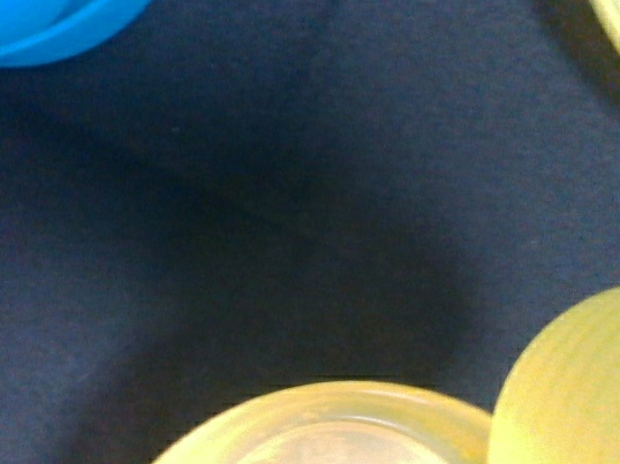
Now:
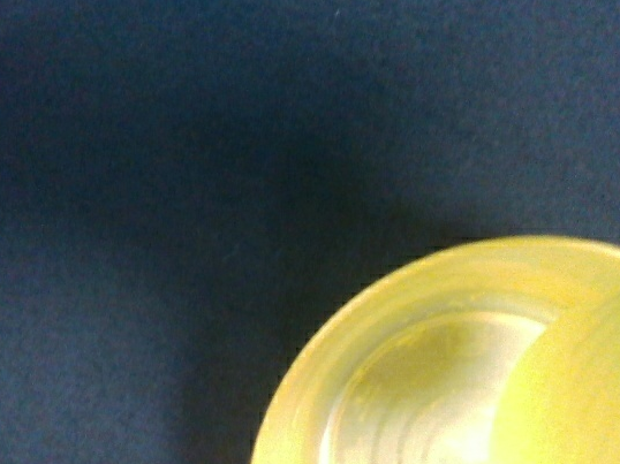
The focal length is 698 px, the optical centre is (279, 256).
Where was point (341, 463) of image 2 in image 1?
out of view
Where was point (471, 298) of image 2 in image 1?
[323, 410]
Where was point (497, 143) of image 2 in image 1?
[344, 251]
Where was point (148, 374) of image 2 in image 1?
out of view
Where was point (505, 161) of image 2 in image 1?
[353, 269]
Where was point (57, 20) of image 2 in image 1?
out of view
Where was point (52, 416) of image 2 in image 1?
out of view
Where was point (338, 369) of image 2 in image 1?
out of view
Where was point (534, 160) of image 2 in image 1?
[380, 266]
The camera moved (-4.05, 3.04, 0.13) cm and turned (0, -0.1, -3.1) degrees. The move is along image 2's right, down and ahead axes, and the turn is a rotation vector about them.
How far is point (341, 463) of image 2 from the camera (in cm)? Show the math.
Match in image 1: out of view, so can't triangulate
Estimated depth ≈ 18.8 cm
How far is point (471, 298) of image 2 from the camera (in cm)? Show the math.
Match in image 1: (323, 410)
Lens distortion: small
Corrected for the turn = (323, 410) rotated by (0, 0.1, 3.1) degrees = (316, 412)
Disparity in x = 316 - 471 = -155 px
Pixels from centre = 316 - 279 = 37 px
Depth = (focal length × move right - pixels from centre × move ahead) / disparity = (698 × (-4.05) - 37 × 0.13) / (-155) = (-2826.9 - 4.81) / (-155) = -2831.71 / (-155) = 18.3 cm
